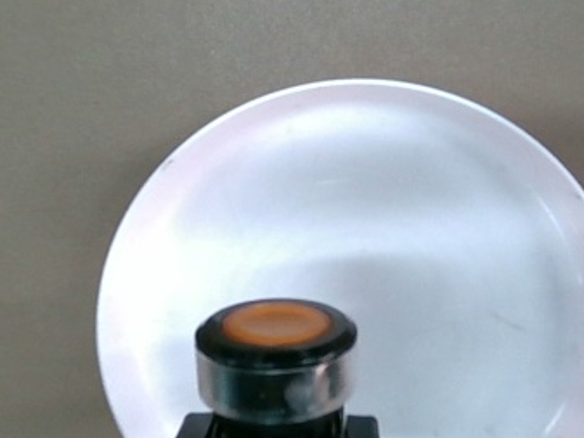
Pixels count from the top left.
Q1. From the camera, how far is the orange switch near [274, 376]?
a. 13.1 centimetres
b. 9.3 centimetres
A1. a. 13.1 centimetres

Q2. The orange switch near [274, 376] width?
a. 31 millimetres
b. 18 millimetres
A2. a. 31 millimetres

